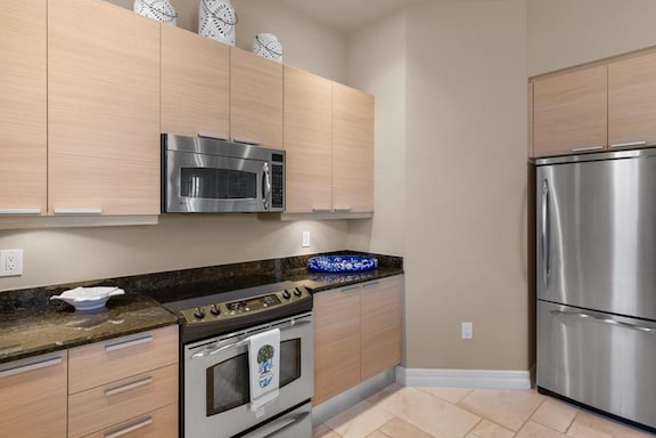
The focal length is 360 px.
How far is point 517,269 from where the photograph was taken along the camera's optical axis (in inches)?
109

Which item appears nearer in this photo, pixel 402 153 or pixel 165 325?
pixel 165 325

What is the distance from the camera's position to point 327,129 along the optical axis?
107 inches

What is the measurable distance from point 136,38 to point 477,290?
2.75 meters

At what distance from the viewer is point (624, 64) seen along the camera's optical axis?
7.68ft

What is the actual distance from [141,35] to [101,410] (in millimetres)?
1709

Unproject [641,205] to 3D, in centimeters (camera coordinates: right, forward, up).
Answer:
(190, 221, 8)

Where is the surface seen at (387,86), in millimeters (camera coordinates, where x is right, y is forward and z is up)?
(491, 2996, 1090)

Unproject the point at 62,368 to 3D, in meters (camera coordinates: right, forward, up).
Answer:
(-0.98, 1.35, -0.55)

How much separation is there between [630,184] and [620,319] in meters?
0.85

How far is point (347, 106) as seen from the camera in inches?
113

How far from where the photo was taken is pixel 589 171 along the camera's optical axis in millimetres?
2402

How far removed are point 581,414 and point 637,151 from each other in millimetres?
1743

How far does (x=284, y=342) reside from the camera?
2.06m

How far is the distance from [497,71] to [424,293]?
179cm

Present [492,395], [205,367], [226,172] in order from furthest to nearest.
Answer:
[492,395]
[226,172]
[205,367]

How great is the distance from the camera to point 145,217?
6.14 ft

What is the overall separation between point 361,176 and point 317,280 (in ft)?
3.21

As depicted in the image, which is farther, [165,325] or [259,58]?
[259,58]

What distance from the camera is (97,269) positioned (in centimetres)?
198

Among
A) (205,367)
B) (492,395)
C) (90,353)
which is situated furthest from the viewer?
(492,395)

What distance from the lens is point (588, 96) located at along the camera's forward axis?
97.7 inches

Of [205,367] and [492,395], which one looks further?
[492,395]
